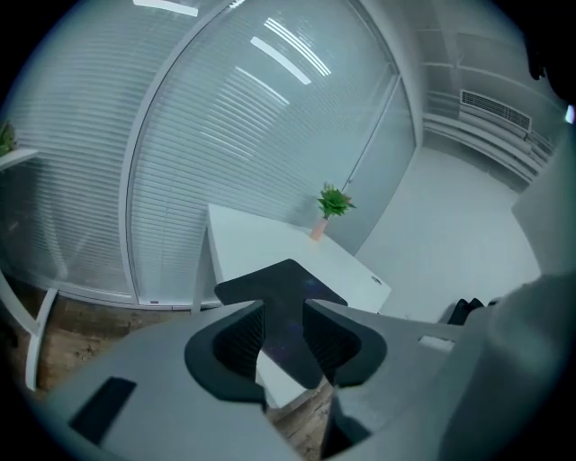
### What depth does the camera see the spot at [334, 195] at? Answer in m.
approximately 0.671 m

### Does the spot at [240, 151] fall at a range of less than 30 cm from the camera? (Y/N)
N

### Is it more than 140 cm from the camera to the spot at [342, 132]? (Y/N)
N

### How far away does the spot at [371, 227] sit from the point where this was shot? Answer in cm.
approximately 170.7 cm

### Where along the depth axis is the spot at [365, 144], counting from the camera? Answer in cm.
approximately 84.6 cm

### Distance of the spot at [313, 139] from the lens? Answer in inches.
approximately 25.1 in

